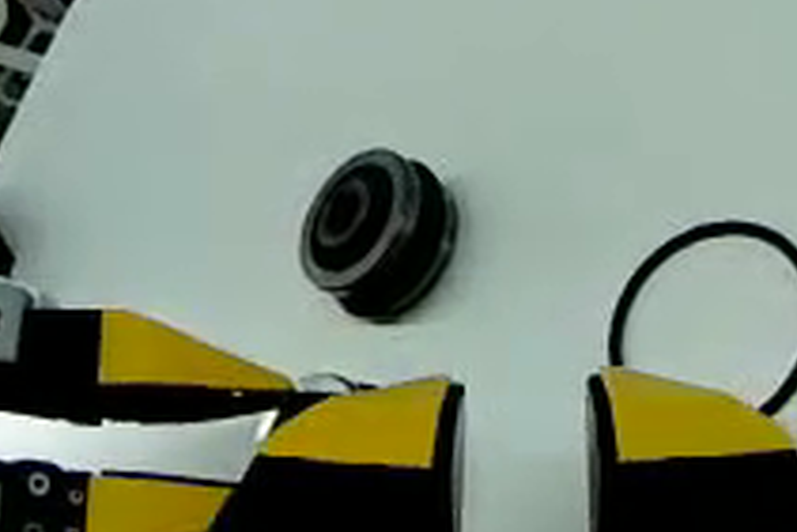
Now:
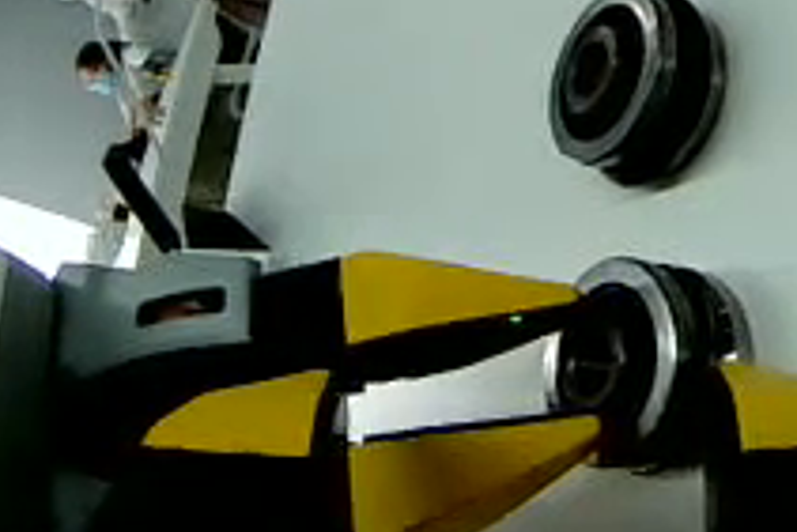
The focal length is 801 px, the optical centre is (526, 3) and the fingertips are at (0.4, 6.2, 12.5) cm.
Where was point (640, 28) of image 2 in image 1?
[391, 191]
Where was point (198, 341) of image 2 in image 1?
out of view
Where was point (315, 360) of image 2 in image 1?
[69, 392]
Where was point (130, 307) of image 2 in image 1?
out of view
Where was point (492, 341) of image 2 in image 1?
[212, 408]
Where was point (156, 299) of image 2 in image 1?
out of view
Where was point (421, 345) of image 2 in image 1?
[154, 397]
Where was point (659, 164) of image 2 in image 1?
[382, 304]
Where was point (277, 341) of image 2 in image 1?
[37, 367]
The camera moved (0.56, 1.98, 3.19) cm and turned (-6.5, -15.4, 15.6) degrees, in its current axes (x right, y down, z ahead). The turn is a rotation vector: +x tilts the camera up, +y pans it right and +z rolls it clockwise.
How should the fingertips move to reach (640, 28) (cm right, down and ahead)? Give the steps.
In image 1: (391, 191)
Lens distortion: too large to triangulate
Depth ≈ 16.9 cm
Right of the camera = (x - centre x) × depth / focal length = (640 - 526) × 16.9 / 801 = 2.4 cm
Down from the camera = (y - centre y) × depth / focal length = (28 - 3) × 16.9 / 801 = 0.5 cm
From the fingertips = (right, down, depth) - fingertips = (2.4, 0.5, 16.9) - (0.4, 6.2, 12.5) = (2.0, -5.7, 4.4) cm
Between the fingers? no
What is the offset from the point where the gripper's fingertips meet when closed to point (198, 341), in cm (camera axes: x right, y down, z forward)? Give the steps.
In image 1: out of view, so can't triangulate
Depth ≈ 14.9 cm
Right of the camera ≈ -7.0 cm
Down from the camera ≈ 7.2 cm
From the fingertips = (right, down, depth) - fingertips = (-7.0, 7.2, 14.9) - (0.4, 6.2, 12.5) = (-7.4, 1.0, 2.4) cm
Between the fingers? no
